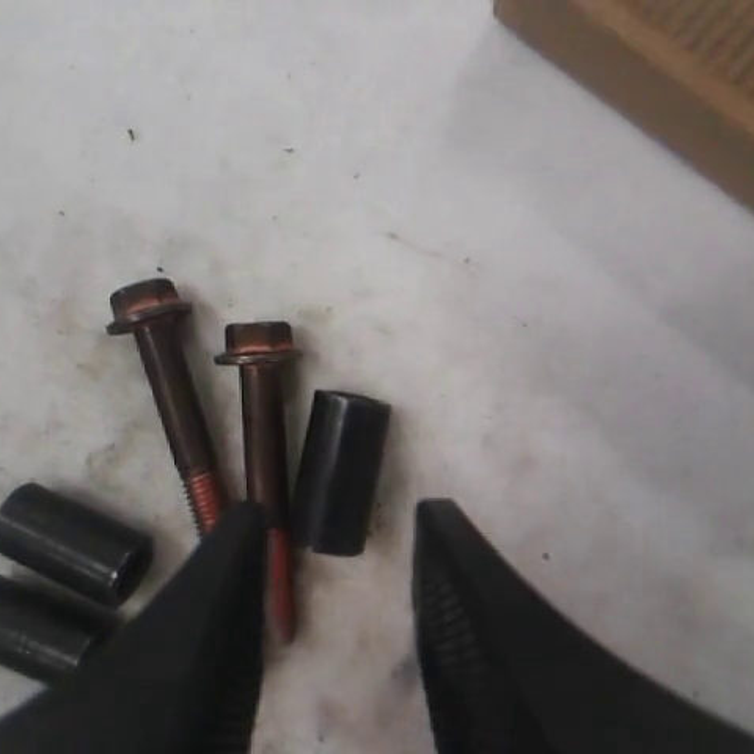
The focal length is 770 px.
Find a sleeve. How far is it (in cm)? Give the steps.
Position in the image: (341, 468)
Edge pixels: (321, 554), (354, 395)
Span in pixels = √((354 - 321)² + (554 - 395)²) = 162 px
Real span ≈ 3.5 cm
Depth = focal length × real span / span in pixels = 770 × 3.5 / 162 = 16.6 cm
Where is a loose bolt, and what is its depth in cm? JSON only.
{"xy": [259, 432], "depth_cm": 17.7}
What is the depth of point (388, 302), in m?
0.183
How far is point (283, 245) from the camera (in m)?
0.189
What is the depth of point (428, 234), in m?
0.182
